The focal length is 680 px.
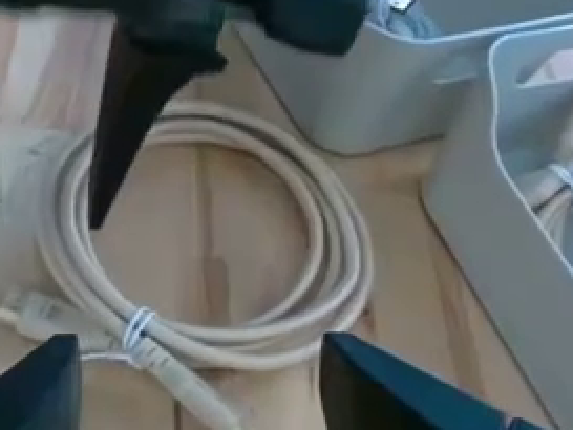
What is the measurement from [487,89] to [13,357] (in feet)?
0.713

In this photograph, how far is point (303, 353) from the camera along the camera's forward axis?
0.264 meters

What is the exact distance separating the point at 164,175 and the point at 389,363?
0.231m

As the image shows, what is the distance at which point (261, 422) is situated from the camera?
0.258 meters

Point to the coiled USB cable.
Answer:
[208, 269]

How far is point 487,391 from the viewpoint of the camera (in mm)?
298

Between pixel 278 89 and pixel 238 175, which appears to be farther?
pixel 278 89

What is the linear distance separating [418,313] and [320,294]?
48 mm

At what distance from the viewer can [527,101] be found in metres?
0.343

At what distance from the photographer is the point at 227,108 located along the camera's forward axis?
0.329 meters

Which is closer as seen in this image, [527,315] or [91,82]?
[527,315]

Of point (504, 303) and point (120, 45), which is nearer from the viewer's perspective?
point (120, 45)

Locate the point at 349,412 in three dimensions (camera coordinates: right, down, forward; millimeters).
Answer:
(9, 29, 102)

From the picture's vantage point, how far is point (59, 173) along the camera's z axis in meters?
0.282

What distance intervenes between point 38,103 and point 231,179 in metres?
0.101

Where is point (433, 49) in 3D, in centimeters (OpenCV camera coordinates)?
(5.7, -6.6, 29.5)

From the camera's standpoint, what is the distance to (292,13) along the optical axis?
0.679ft

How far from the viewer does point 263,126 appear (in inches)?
13.00
